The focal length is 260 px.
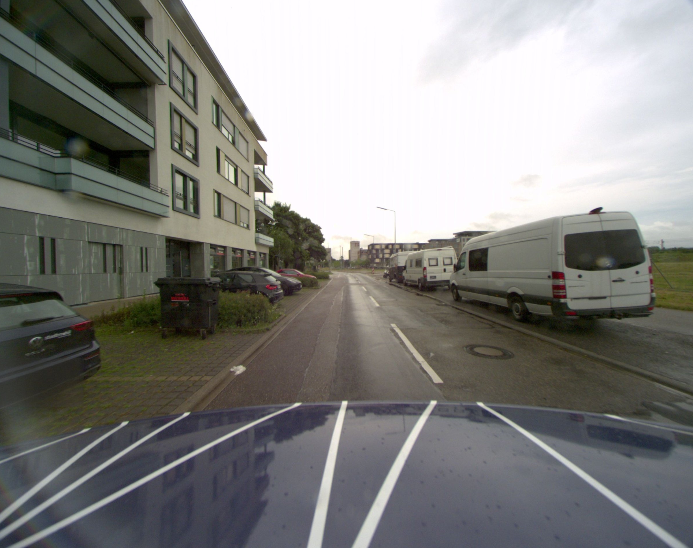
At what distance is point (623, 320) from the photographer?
17.8 feet

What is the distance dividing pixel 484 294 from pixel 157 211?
50.0 ft

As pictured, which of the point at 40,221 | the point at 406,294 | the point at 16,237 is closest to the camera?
the point at 16,237

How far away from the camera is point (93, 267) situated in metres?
10.4

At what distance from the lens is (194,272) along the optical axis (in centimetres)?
1830

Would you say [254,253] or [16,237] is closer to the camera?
[16,237]

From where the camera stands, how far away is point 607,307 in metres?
5.41

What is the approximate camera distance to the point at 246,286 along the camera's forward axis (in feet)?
31.2

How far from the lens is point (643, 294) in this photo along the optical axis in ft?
17.8

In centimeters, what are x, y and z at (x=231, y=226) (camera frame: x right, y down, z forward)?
(-998, -413, 2255)

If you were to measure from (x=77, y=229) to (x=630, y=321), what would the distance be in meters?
16.6

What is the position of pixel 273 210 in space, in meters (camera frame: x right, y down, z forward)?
(-14.97, -12.85, 52.91)

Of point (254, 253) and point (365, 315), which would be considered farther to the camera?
point (254, 253)

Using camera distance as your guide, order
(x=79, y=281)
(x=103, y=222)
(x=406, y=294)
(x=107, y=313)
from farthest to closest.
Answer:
(x=406, y=294) > (x=103, y=222) > (x=79, y=281) > (x=107, y=313)

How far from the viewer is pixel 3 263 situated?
24.8 ft

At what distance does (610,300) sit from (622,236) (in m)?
1.35

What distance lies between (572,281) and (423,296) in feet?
28.7

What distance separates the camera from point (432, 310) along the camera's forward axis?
9.90m

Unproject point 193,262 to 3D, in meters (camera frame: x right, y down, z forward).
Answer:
(-10.72, -0.80, 18.30)

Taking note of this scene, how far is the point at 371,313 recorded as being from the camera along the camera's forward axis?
910 centimetres

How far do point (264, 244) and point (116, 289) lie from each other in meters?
20.0

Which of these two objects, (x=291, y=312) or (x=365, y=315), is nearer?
(x=365, y=315)

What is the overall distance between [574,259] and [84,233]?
50.4 ft
